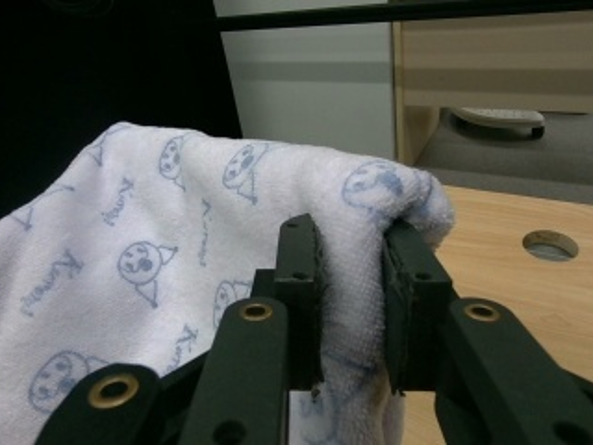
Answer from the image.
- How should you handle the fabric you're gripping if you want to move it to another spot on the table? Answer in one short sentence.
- Keep a firm grip and lift it clear of the table so it doesn't drag or snag.
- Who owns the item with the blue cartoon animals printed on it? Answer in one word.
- Unknown
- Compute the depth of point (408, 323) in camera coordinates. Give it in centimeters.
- approximately 7.6 cm
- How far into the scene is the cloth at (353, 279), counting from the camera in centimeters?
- approximately 9.0 cm
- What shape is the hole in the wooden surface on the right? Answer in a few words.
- Round.
